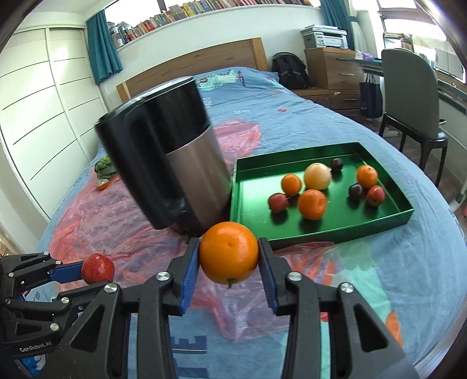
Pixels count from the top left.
would the orange be more than 17 mm across
Yes or no? Yes.
What's the z-distance of the apple from the camera? 109 mm.
Estimate the real-world distance between the apple near (97, 268) and the orange near (229, 252). 111 mm.
What's the depth to the pale round fruit? 276 mm.
what is distance of the orange to the camera 99 mm.
